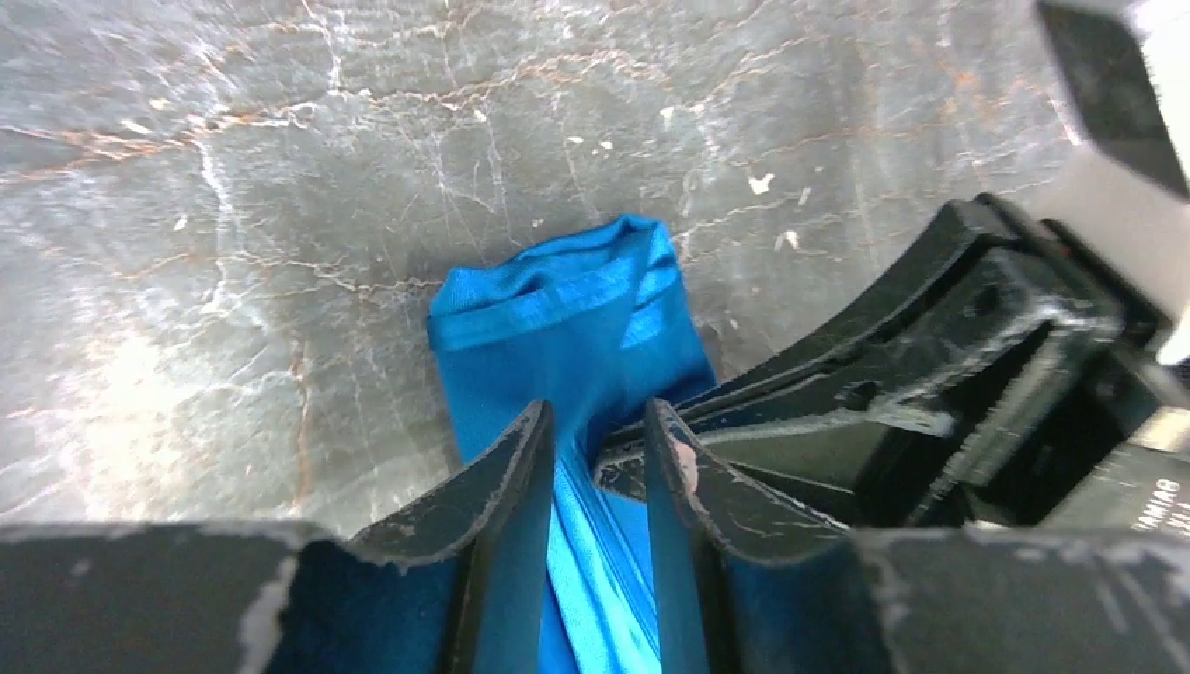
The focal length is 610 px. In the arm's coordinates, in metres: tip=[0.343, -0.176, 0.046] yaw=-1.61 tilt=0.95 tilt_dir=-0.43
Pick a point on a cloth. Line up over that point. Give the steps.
Cloth: at (563, 329)
Going straight down, the gripper lands at: (568, 406)
Gap right in the picture ≈ -0.003 m
Gap up in the picture ≈ 0.021 m
Picture right, in the arm's axes = (cos(yaw), sin(yaw)) = (cos(-1.61), sin(-1.61)) = (-0.039, -0.999)
Picture up, in the arm's axes = (-sin(yaw), cos(yaw)) = (0.999, -0.039)
Move = gap right * picture right + gap up * picture up = -0.003 * (-0.039, -0.999) + 0.021 * (0.999, -0.039) = (0.021, 0.002) m
Target = tip + move = (0.343, -0.176) + (0.021, 0.002) = (0.364, -0.174) m
Distance to move = sqrt(0.021^2 + 0.002^2) = 0.021 m
Lined up already (within 0.02 m)? 0.021 >= 0.02, so no
